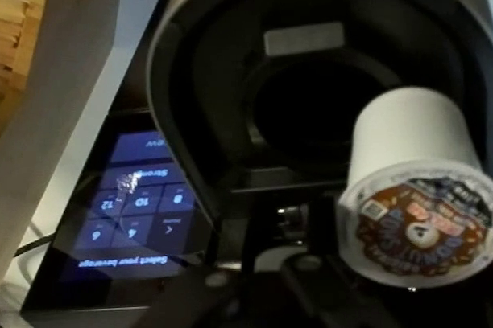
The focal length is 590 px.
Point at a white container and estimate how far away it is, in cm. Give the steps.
Pixel: (423, 221)
Endpoints: (407, 287), (449, 98)
Size in pixels = √((449 − 407)² + (287 − 98)²) = 194 px
Physical size ≈ 5.7 cm
Depth = focal length × physical size ÷ size in pixels = 590 × 5.7 ÷ 194 = 17.3 cm
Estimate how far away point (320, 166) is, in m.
0.220
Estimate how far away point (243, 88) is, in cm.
19.5
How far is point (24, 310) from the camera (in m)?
0.246
